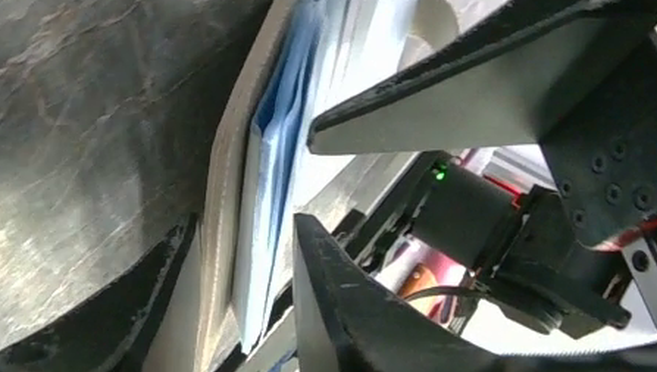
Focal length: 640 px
range the surface at (334, 230) to the surface at (482, 190): 14 centimeters
the surface at (299, 225) distance to camera: 14 centimeters
the surface at (85, 65) vs the surface at (334, 230) nearer: the surface at (85, 65)
straight-line distance the surface at (299, 225) to the surface at (650, 228): 10 centimeters
spatial distance the surface at (643, 53) to the surface at (85, 65): 14 centimeters
